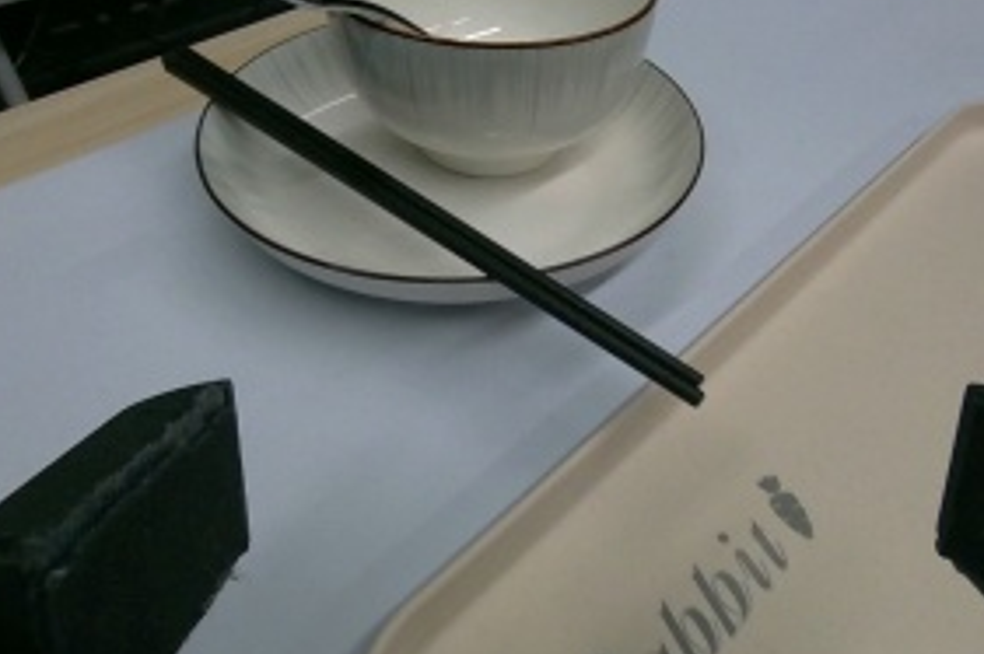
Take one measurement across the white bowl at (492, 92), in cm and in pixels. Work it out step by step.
Actual size ≈ 9.7 cm
Opposite edges: (348, 59), (642, 59)
Size in pixels = 642 - 348 = 294 px
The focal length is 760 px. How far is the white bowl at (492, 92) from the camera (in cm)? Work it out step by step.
Distance = focal length * actual size / size in pixels = 760 * 9.7 / 294 = 25.1 cm
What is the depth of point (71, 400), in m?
0.227
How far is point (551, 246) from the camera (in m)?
0.267
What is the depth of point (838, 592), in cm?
19.3
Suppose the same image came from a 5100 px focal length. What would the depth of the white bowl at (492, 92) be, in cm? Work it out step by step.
Distance = focal length * actual size / size in pixels = 5100 * 9.7 / 294 = 168.3 cm
